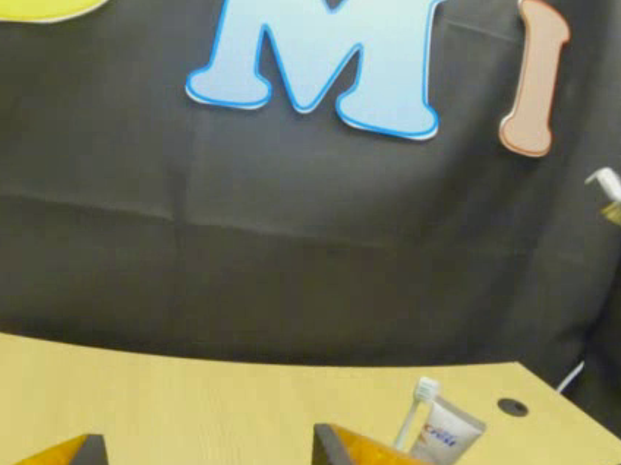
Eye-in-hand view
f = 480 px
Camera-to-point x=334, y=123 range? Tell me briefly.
The distance between the lens and point x=334, y=123 is 73 cm.
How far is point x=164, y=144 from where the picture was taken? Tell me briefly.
Point x=164, y=144 sits 67 cm from the camera.
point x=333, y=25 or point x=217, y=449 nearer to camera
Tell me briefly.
Depth-wise, of point x=333, y=25 and point x=217, y=449, the nearer is point x=217, y=449.
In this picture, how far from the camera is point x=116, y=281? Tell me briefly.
Point x=116, y=281 sits 69 cm from the camera.
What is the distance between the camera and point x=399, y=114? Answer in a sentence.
The distance between the camera and point x=399, y=114 comes out to 76 cm.
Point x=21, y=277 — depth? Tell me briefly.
Point x=21, y=277 sits 64 cm from the camera.
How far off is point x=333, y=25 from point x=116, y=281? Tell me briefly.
As the crow flies, point x=116, y=281 to point x=333, y=25 is 59 cm.
